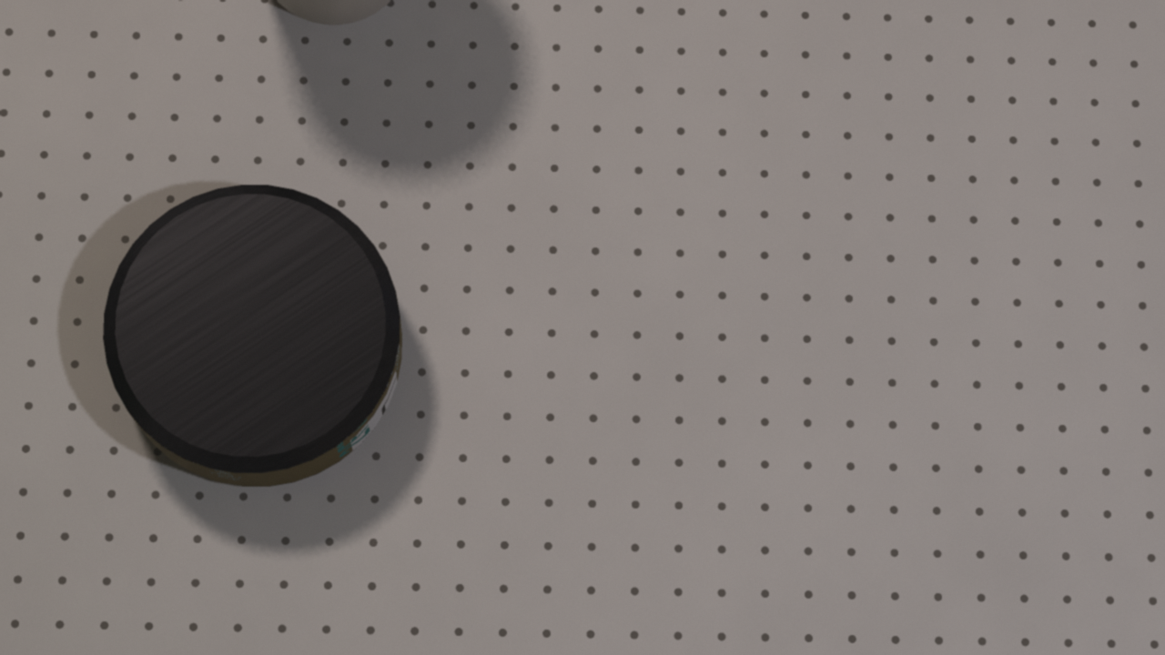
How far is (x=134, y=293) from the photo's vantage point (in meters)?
0.712

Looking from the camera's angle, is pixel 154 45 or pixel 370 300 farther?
pixel 154 45

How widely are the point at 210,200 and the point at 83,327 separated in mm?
61

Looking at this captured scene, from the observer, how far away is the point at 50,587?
0.728 meters

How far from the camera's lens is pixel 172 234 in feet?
2.351

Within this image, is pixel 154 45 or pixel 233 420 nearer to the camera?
pixel 233 420

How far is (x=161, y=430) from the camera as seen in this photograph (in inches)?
27.78

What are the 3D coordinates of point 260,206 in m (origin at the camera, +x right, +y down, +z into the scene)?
(-0.093, -0.035, 0.720)

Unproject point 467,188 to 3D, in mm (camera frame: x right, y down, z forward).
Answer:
(-35, -42, 760)

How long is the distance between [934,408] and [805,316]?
1.88 inches

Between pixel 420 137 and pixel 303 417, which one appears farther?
pixel 420 137

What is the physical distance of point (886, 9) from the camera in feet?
2.555

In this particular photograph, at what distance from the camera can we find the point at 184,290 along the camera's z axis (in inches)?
28.08

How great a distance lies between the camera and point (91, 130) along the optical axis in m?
0.758

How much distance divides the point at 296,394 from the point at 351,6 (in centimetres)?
12.2

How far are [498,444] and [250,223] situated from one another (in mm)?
99

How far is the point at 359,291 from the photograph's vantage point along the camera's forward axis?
0.716 metres

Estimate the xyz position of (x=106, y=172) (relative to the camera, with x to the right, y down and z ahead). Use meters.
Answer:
(-0.144, -0.047, 0.756)

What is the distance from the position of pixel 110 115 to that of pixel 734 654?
0.249 metres

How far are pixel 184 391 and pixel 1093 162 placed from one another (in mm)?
287

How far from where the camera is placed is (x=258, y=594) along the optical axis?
0.731 m
